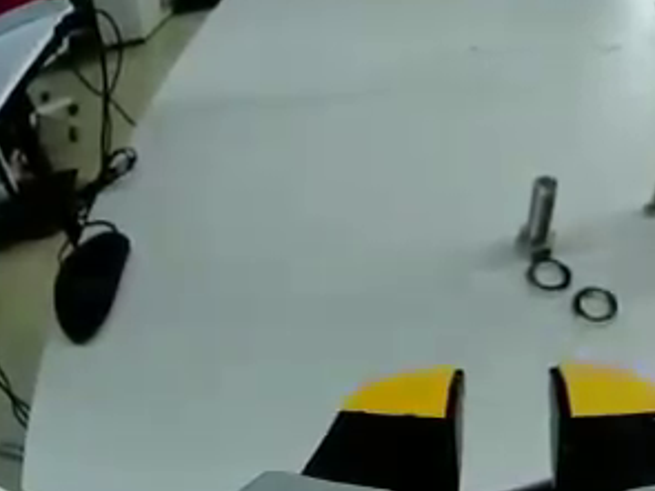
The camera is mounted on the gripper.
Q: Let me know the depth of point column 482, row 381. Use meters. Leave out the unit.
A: 0.286
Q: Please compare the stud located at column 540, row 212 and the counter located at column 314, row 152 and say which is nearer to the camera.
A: stud
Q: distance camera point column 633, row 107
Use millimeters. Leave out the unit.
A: 472
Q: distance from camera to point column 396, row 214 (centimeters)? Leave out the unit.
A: 40.8
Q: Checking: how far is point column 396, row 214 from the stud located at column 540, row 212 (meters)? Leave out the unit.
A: 0.129
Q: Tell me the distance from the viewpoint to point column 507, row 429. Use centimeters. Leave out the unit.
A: 25.9
